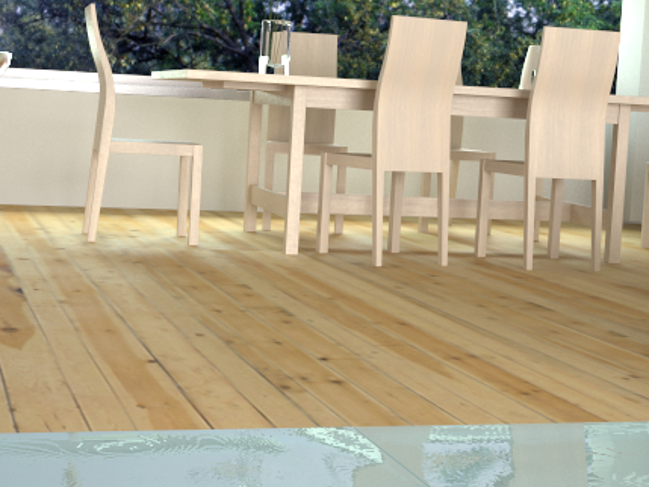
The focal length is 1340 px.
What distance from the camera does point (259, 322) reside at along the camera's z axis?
3927mm

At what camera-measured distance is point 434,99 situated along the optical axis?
18.2 feet

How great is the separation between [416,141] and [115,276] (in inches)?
57.8

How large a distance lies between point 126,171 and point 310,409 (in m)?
4.82

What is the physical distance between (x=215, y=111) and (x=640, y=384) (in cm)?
464

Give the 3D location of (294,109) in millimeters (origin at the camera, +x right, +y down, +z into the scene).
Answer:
(-128, -564, 5630)

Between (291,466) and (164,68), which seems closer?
(291,466)

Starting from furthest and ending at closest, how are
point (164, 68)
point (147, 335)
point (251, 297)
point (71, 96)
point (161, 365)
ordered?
point (164, 68)
point (71, 96)
point (251, 297)
point (147, 335)
point (161, 365)

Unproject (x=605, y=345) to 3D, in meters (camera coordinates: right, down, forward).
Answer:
(0.81, 0.29, 3.87)

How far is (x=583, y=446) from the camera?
8.77 feet

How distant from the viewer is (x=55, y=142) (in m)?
7.37

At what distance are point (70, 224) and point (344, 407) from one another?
12.4 ft

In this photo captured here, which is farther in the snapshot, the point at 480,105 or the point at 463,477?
the point at 480,105

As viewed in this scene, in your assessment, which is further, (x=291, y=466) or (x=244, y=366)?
(x=244, y=366)

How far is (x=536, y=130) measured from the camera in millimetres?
5617

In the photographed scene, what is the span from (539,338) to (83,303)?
138 centimetres

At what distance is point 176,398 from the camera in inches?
114

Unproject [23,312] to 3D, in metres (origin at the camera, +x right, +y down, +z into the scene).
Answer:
(-0.87, 0.20, 3.88)

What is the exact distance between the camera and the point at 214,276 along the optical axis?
4.89 m

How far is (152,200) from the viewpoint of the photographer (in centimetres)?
757

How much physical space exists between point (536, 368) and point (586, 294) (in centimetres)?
157

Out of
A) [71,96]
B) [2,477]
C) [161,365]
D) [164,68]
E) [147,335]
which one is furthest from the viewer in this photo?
[164,68]

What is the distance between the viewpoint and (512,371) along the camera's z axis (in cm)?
341
